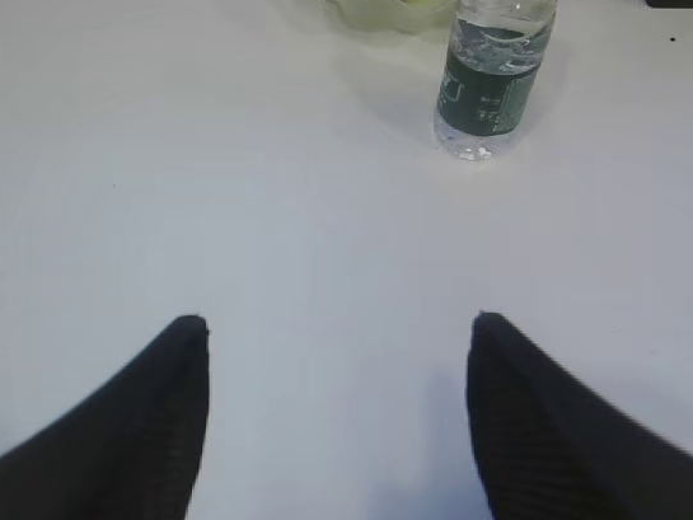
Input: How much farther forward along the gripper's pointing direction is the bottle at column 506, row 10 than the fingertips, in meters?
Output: 0.262m
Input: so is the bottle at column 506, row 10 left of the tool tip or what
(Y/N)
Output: N
